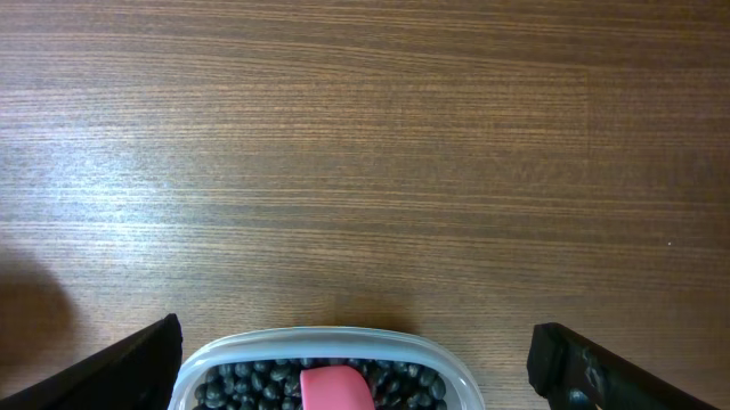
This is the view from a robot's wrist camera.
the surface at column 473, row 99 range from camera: 10 in
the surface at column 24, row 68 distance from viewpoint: 10 in
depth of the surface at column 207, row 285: 10 in
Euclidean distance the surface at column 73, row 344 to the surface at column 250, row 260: 5 in
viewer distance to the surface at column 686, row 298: 10 in
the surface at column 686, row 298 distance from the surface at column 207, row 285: 13 in
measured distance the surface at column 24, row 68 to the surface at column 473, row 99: 12 in
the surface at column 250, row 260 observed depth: 10 in
